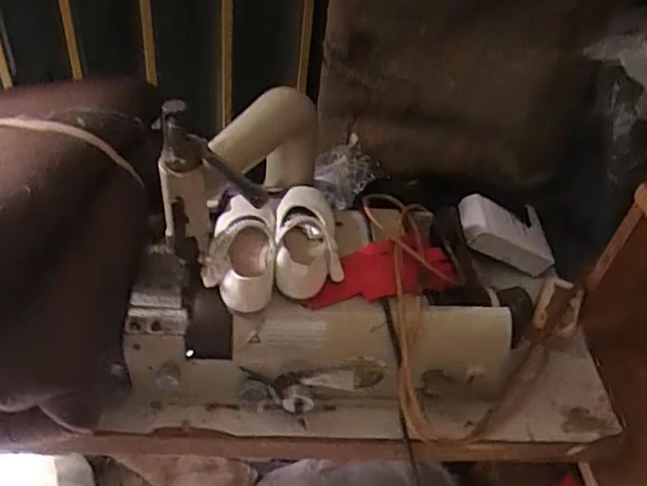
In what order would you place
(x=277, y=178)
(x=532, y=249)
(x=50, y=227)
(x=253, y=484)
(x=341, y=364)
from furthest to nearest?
1. (x=253, y=484)
2. (x=532, y=249)
3. (x=277, y=178)
4. (x=341, y=364)
5. (x=50, y=227)

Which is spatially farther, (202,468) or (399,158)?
(202,468)

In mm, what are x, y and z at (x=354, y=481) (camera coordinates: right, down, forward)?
(61, 463, 1115)

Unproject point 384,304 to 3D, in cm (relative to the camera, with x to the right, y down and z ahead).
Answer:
(7.2, 7.3, 67.8)

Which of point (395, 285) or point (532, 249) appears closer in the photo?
point (395, 285)

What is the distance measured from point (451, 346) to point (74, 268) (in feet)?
1.435

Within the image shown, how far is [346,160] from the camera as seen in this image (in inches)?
35.01

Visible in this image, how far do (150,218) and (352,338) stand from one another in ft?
0.955

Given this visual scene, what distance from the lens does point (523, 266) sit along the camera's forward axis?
892 mm

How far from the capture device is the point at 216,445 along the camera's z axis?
693 mm

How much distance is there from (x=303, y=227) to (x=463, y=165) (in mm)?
344

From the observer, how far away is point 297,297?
2.141 ft

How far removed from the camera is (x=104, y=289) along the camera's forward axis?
0.620 meters

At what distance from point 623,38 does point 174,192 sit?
21.38 inches

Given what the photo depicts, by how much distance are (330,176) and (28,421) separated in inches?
19.94

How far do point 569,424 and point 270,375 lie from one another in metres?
0.383

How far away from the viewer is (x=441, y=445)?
71.2 cm

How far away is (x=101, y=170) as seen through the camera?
2.222ft

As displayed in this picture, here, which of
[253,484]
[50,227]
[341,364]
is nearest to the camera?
[50,227]

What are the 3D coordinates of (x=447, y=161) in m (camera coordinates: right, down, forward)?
(0.197, -0.129, 0.916)

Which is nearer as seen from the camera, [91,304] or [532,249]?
[91,304]

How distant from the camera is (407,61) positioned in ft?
2.814

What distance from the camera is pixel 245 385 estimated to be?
0.664 metres
